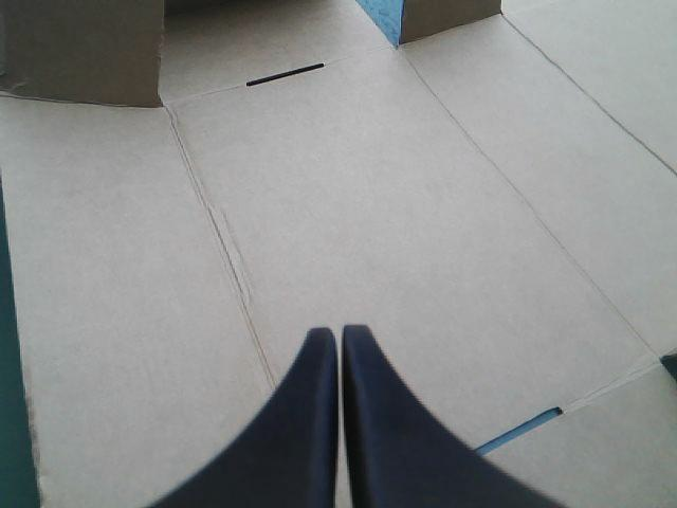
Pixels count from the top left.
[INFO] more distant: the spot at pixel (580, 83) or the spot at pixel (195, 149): The spot at pixel (580, 83).
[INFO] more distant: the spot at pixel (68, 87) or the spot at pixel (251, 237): The spot at pixel (68, 87).
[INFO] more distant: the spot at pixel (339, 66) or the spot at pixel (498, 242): The spot at pixel (339, 66).
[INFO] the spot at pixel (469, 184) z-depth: 34.0cm.
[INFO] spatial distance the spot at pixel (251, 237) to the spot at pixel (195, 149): 8.5cm.
